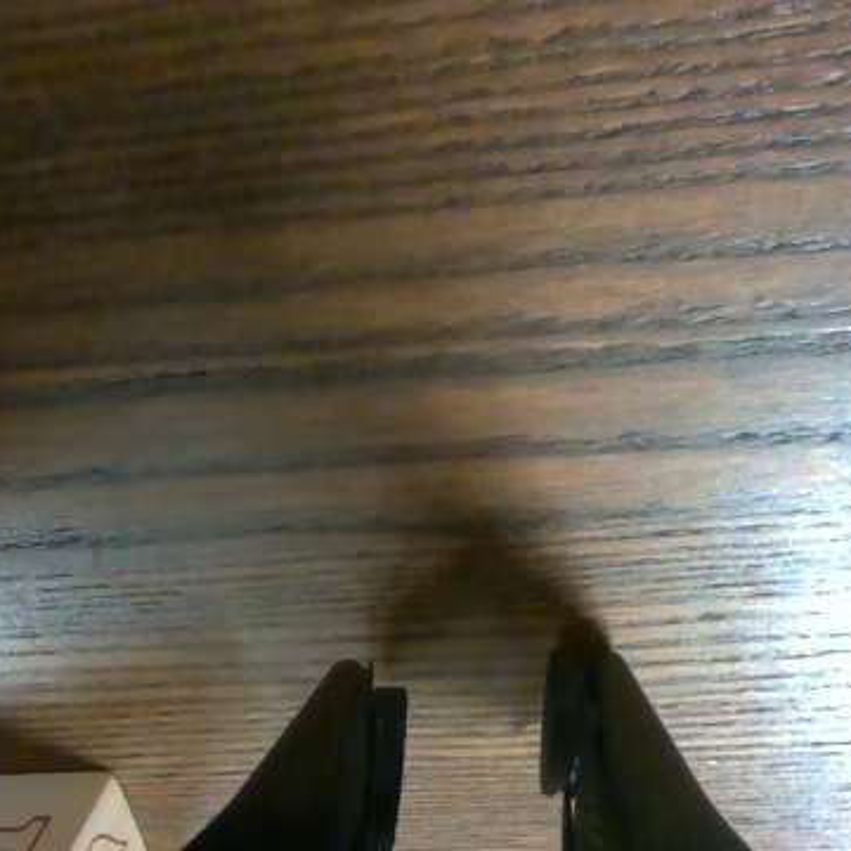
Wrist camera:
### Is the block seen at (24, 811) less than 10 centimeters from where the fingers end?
yes

